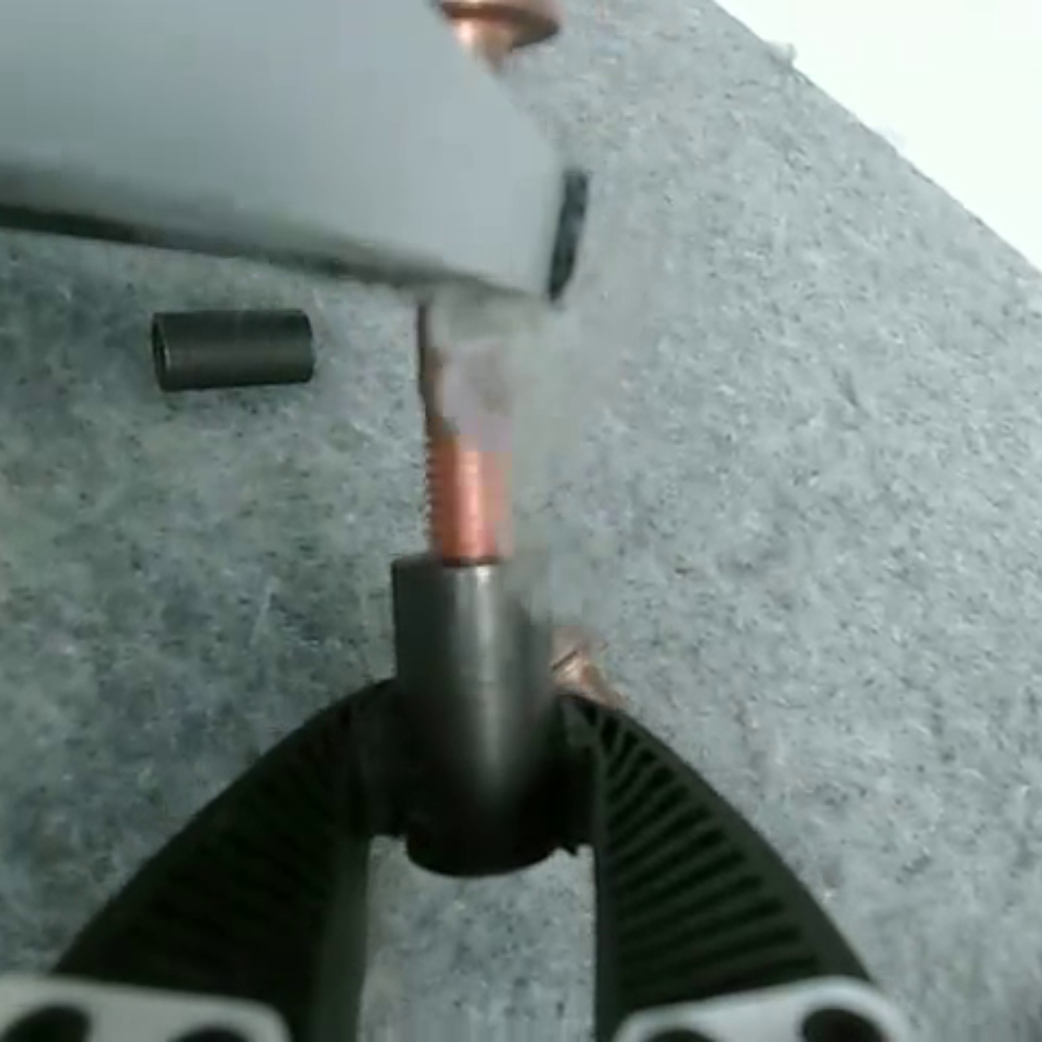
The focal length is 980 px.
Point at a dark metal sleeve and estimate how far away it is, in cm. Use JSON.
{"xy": [205, 348], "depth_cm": 21.3}
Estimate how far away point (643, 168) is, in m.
0.342
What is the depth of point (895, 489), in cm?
28.9
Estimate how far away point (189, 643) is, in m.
0.186
